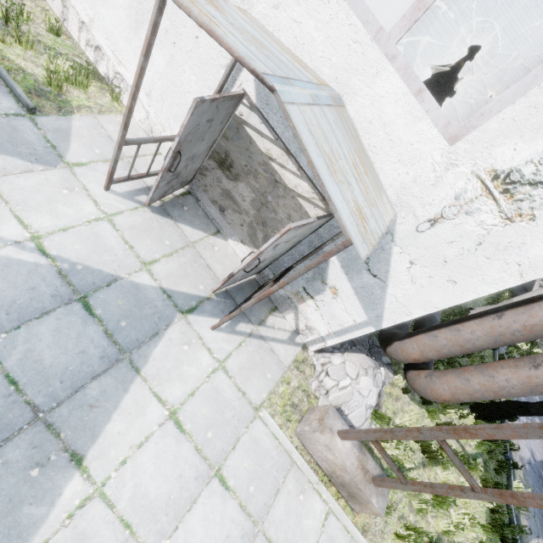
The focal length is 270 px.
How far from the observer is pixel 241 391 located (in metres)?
4.45

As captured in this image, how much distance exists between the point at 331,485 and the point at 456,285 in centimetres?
396

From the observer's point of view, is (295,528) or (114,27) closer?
(295,528)

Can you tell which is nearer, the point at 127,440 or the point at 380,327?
the point at 127,440

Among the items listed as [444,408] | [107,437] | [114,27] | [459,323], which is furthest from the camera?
[444,408]

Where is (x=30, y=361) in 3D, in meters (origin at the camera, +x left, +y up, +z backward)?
(2.74, -1.02, -3.08)

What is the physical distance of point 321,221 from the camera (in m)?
4.07

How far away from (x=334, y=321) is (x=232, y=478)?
2.92 meters

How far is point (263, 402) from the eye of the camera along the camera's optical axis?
4609mm

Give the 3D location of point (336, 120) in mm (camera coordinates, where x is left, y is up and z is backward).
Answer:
(-736, 1717, -3078)

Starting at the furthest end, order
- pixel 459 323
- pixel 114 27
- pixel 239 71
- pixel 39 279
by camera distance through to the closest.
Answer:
pixel 114 27 > pixel 459 323 > pixel 239 71 > pixel 39 279

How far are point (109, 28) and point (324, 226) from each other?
5.36m

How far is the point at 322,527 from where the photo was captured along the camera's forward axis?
4.30m

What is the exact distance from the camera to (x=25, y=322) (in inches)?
126

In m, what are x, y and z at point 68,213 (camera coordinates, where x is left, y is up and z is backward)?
(3.01, 0.86, -4.02)

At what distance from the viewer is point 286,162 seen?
8508 mm

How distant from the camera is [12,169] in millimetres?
3822

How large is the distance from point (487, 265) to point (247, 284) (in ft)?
12.6

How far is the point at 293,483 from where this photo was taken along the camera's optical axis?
432cm

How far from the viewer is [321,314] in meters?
5.18

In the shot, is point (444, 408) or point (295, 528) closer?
point (295, 528)

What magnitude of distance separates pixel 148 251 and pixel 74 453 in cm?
280

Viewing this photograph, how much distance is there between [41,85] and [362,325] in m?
6.93
